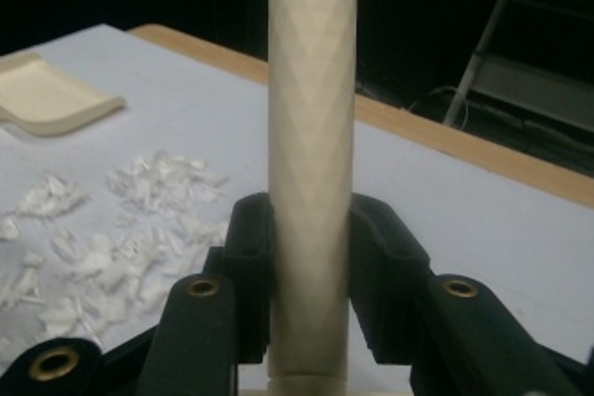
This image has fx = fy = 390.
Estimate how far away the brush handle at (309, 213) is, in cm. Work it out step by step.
Physical span ≈ 1.8 cm
Edges: (274, 213), (348, 213)
Span in the image = 348 - 274 = 74 px
Depth = focal length · physical span / span in the image = 390 · 1.8 / 74 = 9.5 cm
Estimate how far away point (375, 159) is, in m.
0.402
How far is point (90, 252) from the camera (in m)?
0.289
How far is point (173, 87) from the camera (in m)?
0.483
